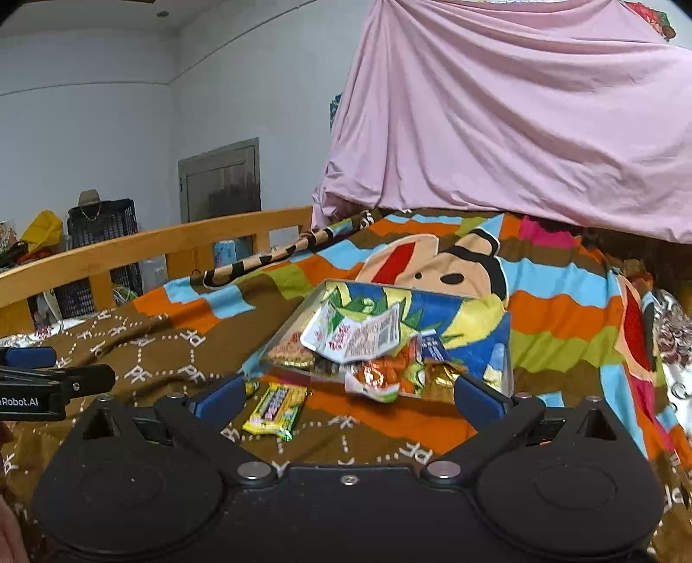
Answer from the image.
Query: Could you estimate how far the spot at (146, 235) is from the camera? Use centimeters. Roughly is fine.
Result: 55 cm.
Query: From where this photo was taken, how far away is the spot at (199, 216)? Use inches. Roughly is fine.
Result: 76 in.
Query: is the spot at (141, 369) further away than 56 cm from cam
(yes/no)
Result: No.
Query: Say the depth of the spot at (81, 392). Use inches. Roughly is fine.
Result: 5 in.
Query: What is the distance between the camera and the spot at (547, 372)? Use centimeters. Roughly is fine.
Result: 40 cm.
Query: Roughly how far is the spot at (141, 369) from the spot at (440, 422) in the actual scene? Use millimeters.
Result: 378 mm.
